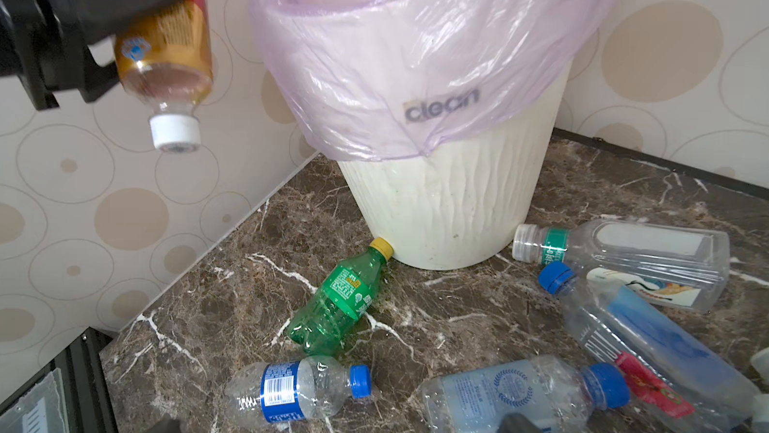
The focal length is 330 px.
**As pictured, are the gripper fingers to the right or the left of the blue-labelled bottle @ (540, 388)? Return JSON.**
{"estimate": "left"}

**Straight-line check: does the blue-capped bottle @ (297, 390) lie within 10 centimetres of the fingertips? Return JSON.**
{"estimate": false}

**Say the robot moves its gripper 5.1 centimetres forward in the direction it's pointing. Would the fingertips end up past where they'd be level with the blue-labelled bottle @ (540, 388)? Return JSON.**
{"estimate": false}

